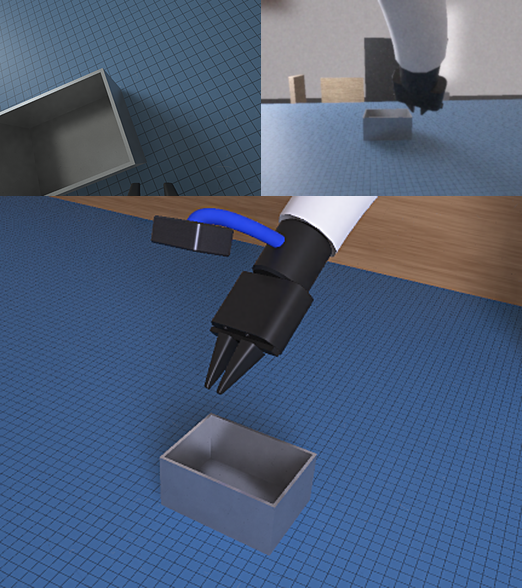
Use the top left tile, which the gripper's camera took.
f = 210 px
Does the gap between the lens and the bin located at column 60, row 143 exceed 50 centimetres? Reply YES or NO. NO
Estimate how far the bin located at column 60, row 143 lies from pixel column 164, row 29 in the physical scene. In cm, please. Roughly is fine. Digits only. 17
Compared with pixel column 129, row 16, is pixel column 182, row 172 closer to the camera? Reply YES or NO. YES
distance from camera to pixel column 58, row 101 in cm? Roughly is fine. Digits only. 20
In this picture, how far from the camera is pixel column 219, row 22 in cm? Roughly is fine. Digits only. 22
